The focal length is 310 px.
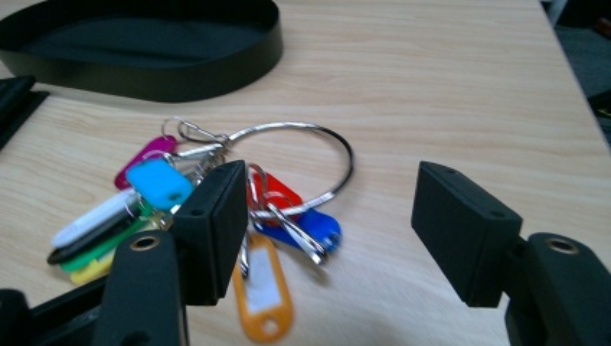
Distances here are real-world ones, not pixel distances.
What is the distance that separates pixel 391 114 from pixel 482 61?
0.11 m

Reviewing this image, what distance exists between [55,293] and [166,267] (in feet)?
0.41

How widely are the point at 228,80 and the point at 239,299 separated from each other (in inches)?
6.58

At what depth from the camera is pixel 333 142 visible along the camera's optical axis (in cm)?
19.9

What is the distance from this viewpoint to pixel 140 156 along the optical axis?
0.639ft

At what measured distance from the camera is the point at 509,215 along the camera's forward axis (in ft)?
0.23

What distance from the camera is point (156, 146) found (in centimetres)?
20.0

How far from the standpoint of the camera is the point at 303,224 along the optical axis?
0.492 ft

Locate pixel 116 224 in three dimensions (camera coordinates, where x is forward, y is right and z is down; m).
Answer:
(0.155, -0.094, 0.026)

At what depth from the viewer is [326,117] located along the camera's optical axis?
0.22 m

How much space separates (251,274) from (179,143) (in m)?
0.11

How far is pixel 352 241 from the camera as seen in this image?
0.491 ft

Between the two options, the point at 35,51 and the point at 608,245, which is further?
the point at 35,51

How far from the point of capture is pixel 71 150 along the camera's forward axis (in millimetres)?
212

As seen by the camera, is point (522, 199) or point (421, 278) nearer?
point (421, 278)

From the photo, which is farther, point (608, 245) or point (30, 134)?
point (30, 134)

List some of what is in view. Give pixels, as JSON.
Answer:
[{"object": "key ring", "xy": [288, 154]}]

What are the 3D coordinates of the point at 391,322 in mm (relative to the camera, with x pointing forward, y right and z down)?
(124, 34, 59)
